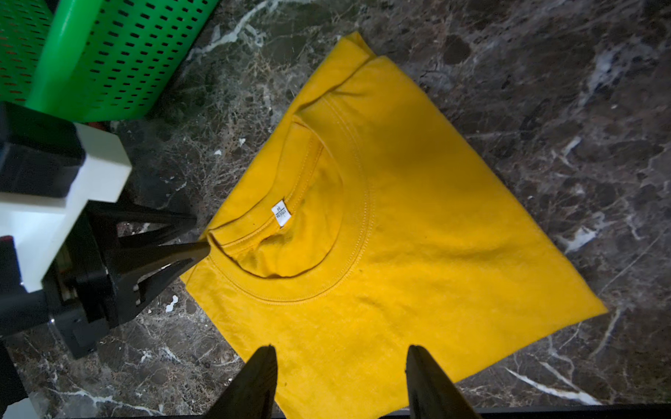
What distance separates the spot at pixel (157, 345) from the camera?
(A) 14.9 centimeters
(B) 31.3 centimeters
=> (B)
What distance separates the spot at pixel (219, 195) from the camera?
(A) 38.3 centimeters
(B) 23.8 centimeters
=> (B)
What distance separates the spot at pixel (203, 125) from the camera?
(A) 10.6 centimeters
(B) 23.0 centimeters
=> (B)
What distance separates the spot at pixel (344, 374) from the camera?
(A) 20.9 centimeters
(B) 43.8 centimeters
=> (A)
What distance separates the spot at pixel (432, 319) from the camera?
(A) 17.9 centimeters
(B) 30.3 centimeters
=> (A)
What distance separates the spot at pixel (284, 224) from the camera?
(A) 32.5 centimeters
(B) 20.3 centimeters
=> (B)
